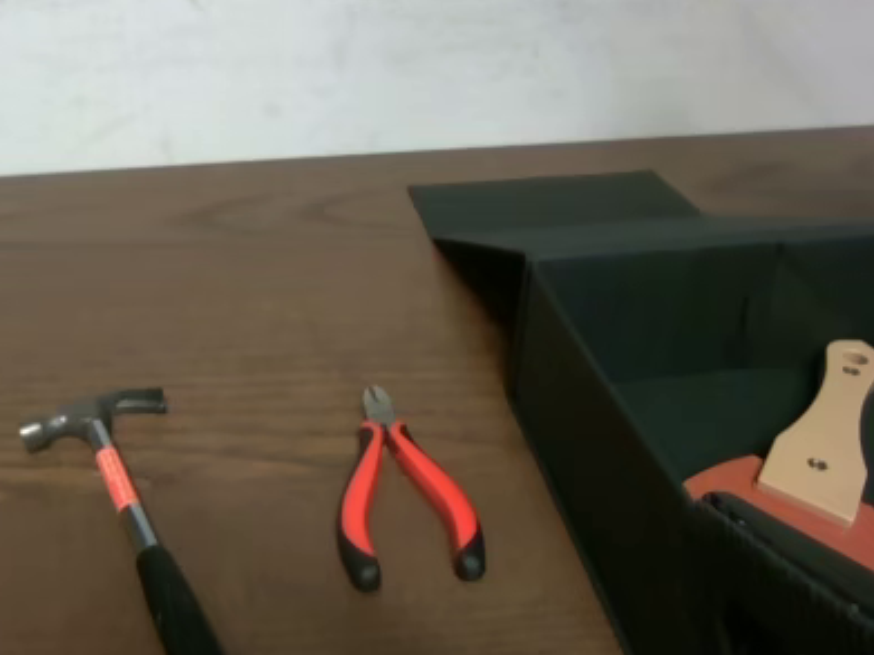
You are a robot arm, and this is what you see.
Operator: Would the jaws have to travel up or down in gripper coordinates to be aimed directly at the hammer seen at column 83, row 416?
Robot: down
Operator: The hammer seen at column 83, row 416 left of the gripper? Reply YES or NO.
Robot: YES
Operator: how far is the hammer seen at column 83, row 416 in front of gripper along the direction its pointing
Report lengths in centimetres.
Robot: 20.8 cm
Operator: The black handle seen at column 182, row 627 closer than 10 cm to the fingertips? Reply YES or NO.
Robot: NO
